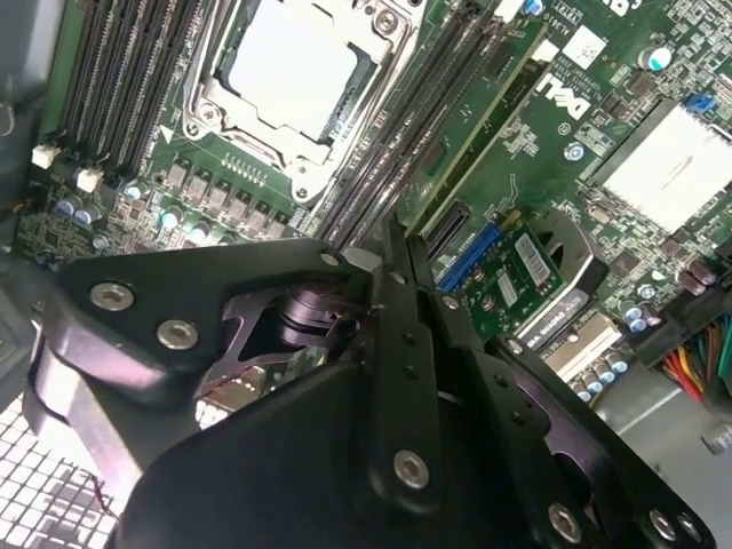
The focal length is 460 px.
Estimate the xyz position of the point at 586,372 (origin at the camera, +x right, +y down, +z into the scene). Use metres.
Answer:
(0.129, 0.059, 0.262)

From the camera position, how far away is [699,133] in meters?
0.182

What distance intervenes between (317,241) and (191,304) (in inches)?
1.91

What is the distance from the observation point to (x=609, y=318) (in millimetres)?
238

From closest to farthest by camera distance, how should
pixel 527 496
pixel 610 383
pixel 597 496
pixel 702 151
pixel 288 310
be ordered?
1. pixel 527 496
2. pixel 597 496
3. pixel 288 310
4. pixel 702 151
5. pixel 610 383

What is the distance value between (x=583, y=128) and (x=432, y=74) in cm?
7.0

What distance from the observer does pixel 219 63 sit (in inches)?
7.28

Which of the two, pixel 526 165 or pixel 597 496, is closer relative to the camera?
pixel 597 496

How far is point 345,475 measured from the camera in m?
0.066

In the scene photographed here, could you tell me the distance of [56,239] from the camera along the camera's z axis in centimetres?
23.9

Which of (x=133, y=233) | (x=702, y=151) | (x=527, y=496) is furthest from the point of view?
(x=133, y=233)

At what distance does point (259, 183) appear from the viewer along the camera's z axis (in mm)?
216

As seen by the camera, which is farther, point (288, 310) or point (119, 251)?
point (119, 251)

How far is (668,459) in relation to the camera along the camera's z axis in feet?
0.713

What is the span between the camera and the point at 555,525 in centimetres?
6.5

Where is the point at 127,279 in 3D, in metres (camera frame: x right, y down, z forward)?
(-0.041, 0.001, 0.077)

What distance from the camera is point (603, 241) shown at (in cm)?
22.0

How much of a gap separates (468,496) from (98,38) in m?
0.215

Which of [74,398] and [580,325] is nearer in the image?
[74,398]

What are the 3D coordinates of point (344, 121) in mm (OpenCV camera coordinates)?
(-8, -64, 195)

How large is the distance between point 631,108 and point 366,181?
117mm

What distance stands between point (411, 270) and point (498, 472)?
0.078 meters
